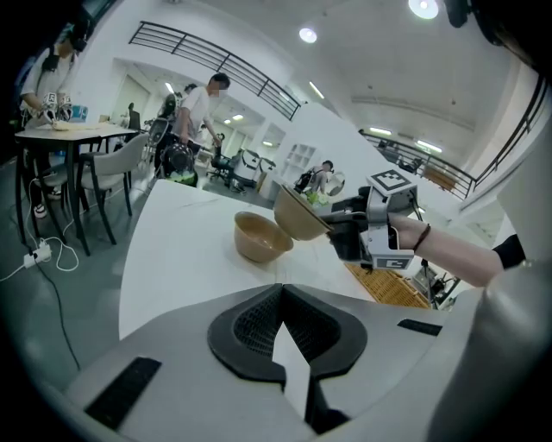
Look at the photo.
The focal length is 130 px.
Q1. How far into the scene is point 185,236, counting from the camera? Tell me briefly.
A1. Somewhere near 17.6 cm.

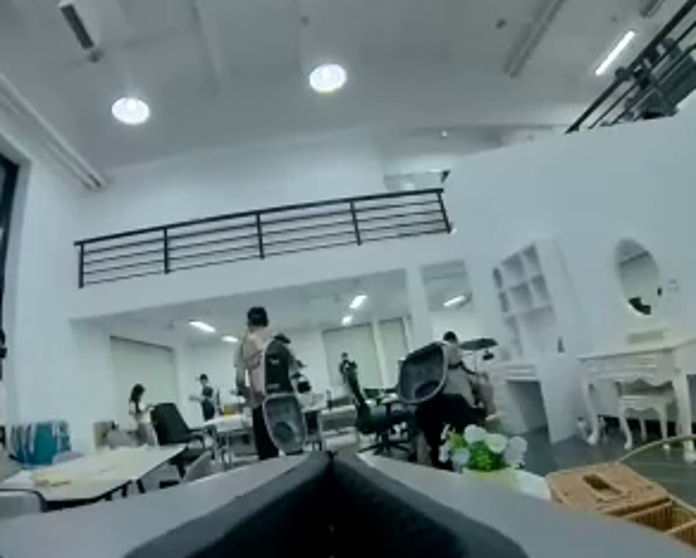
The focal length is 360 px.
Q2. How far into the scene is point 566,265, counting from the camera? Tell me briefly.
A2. Somewhere near 310.8 cm.

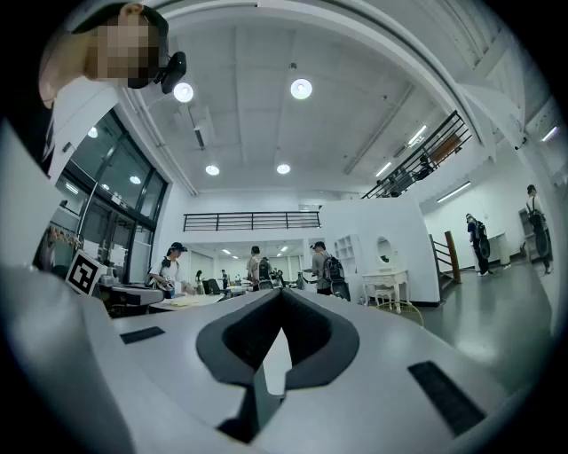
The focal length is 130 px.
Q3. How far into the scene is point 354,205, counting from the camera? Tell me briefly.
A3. Somewhere near 362.7 cm.

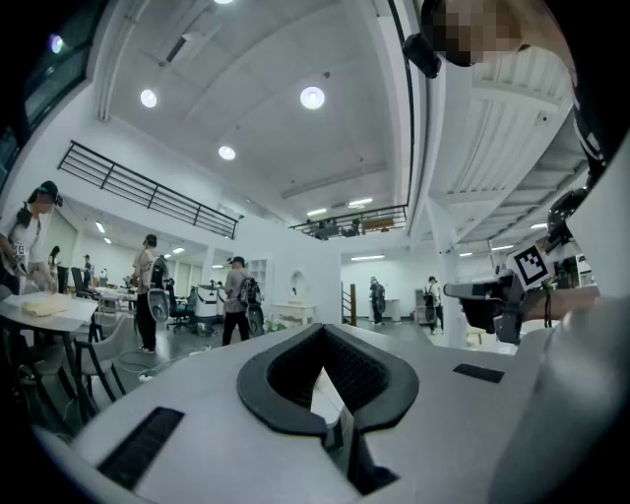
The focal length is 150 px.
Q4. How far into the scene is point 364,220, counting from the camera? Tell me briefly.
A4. Somewhere near 482.3 cm.

